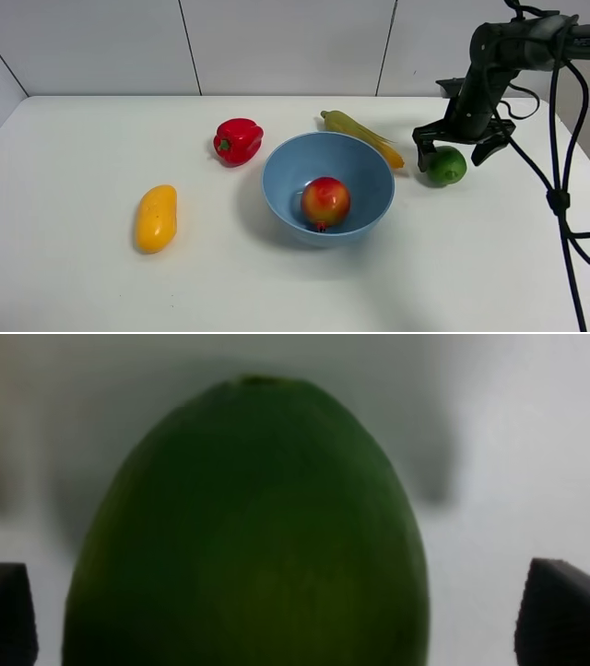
How far is the lime seen at <246, 553> from the end effector fingertips, in millimetres? No need to be exact.
28 mm.
